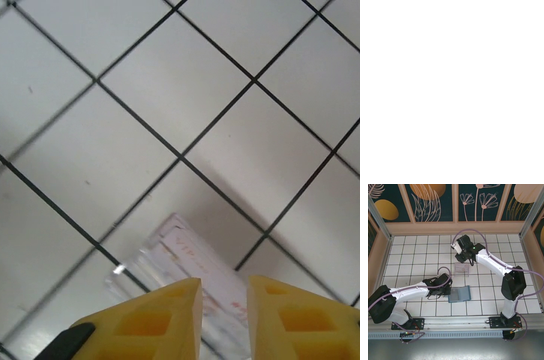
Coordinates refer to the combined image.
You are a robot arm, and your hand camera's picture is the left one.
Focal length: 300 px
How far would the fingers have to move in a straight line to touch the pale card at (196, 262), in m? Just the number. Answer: 0.105
